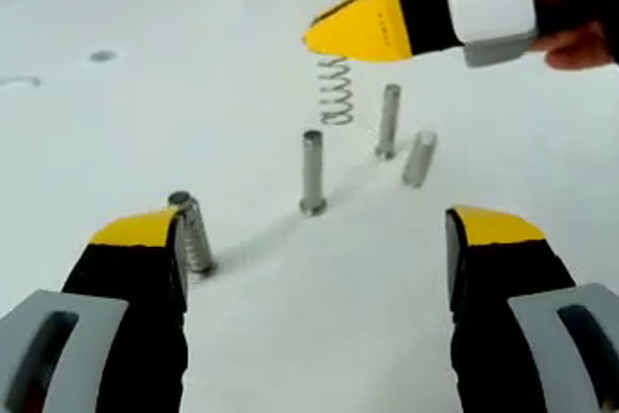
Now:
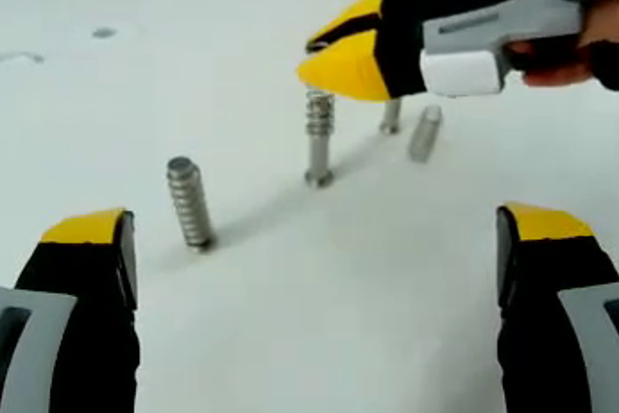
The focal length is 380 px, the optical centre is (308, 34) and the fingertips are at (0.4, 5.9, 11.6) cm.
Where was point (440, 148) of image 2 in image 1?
[434, 172]
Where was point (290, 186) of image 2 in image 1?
[286, 216]
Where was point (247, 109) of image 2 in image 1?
[244, 137]
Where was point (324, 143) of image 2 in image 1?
[318, 172]
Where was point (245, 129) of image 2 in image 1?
[243, 157]
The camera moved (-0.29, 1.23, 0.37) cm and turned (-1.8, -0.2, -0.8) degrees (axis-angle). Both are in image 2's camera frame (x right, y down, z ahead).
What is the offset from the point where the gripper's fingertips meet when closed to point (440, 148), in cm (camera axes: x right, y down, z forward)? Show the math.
Match in image 1: (434, 172)
Lens distortion: too large to triangulate
Depth ≈ 25.0 cm
Right of the camera ≈ 9.3 cm
Down from the camera ≈ 8.1 cm
From the fingertips = (right, down, depth) - fingertips = (9.3, 8.1, 25.0) - (0.4, 5.9, 11.6) = (8.9, 2.2, 13.4) cm
Between the fingers? no
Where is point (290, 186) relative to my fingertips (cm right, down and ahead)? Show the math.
Match in image 1: (286, 216)
Lens distortion: too large to triangulate
Depth ≈ 21.8 cm
Right of the camera ≈ -1.1 cm
Down from the camera ≈ 9.3 cm
From the fingertips = (right, down, depth) - fingertips = (-1.1, 9.3, 21.8) - (0.4, 5.9, 11.6) = (-1.5, 3.4, 10.2) cm
Between the fingers? no
